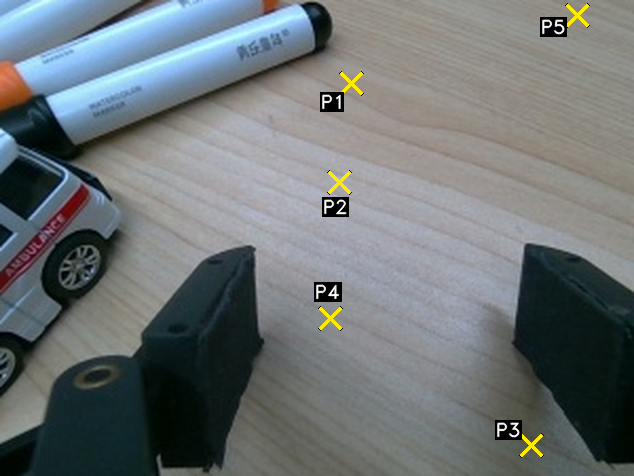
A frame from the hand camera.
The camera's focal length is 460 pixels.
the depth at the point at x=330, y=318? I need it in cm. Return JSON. {"result_cm": 11.0}
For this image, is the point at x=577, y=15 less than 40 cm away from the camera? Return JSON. {"result": true}
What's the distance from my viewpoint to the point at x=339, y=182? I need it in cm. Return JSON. {"result_cm": 13.1}
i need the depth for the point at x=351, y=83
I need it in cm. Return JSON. {"result_cm": 15.3}
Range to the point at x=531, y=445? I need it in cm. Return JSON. {"result_cm": 9.2}
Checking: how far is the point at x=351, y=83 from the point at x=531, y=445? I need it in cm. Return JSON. {"result_cm": 11.7}
